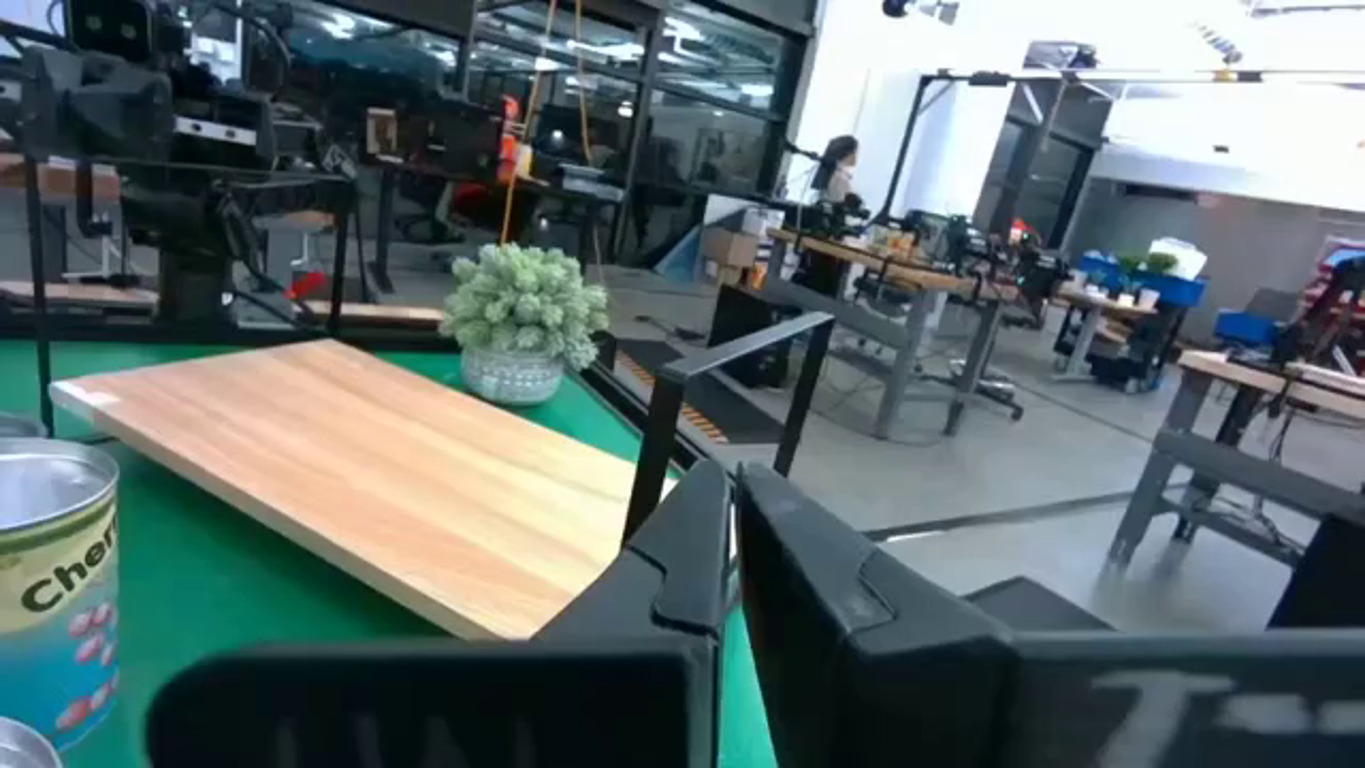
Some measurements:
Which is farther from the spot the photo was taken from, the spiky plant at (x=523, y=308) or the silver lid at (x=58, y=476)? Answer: the spiky plant
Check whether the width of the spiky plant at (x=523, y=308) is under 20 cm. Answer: yes
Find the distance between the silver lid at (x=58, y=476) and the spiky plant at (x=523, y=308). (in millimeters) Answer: about 366 mm
